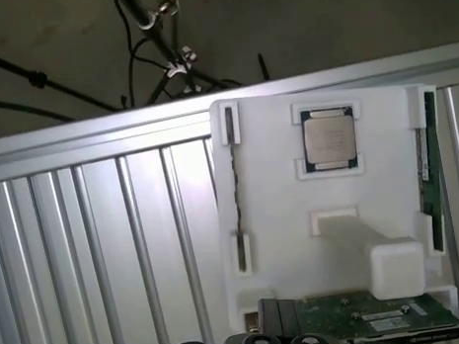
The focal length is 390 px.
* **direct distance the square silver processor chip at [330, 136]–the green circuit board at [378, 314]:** 14.5 cm
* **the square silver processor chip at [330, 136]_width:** 4.3 cm
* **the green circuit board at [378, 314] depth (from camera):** 29.5 cm
